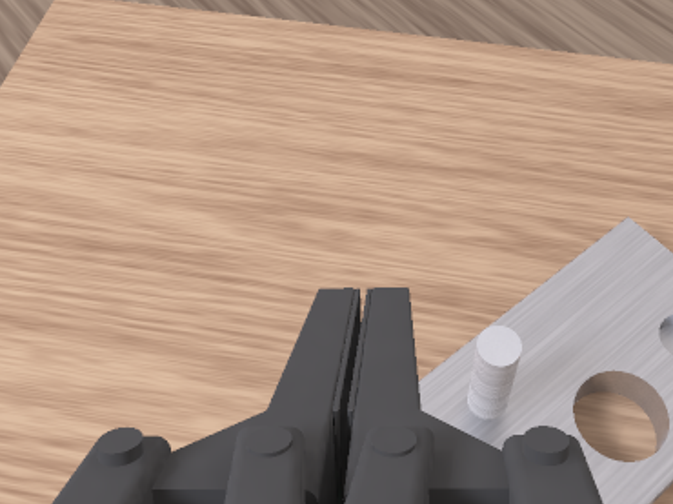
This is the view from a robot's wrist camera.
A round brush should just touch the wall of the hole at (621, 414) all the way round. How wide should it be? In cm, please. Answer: 2.8 cm
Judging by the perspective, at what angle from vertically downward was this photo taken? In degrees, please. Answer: 33°
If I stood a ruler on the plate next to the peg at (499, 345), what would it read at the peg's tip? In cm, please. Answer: 3.5 cm
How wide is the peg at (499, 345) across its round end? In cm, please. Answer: 1.2 cm
